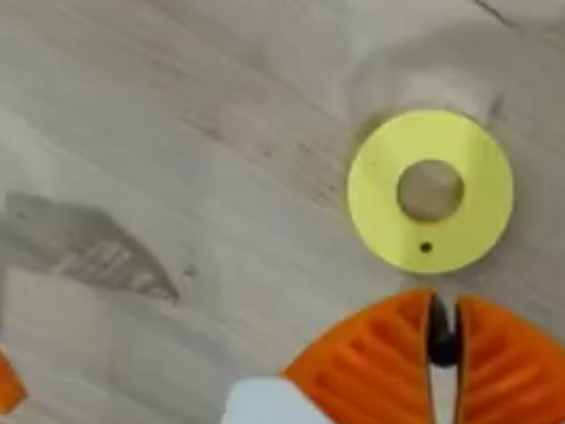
What's the camera's distance to the flat yellow disc at (429, 190) (cm)? Leave out the unit. -> 41.8
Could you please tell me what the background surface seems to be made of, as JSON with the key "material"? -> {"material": "wood or a wood-effect material"}
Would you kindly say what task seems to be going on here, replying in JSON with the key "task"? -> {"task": "possibly reaching for or placing the yellow ring, though one photo can't confirm which"}
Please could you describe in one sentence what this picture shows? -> A flat yellow ring with a small dark dot lies on a pale, wood-grained surface, with ridged orange gripper fingers and a white part at the bottom edge, a bit of orange at the lower left and a dark greyish-brown patch on the left.
How far does the camera sit from point (127, 342) (cm)? Leave out the unit. -> 46.6
